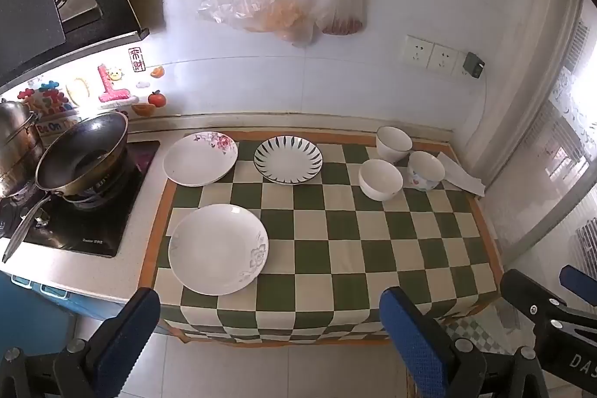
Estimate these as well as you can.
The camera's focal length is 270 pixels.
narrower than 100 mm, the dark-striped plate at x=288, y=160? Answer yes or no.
No.
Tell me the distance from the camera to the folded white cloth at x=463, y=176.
642 mm.
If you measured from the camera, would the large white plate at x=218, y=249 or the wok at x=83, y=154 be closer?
The large white plate.
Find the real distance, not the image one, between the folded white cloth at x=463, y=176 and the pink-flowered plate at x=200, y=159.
768 mm.
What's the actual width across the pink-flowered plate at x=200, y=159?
204 mm.
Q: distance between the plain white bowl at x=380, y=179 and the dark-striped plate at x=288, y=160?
245 mm.
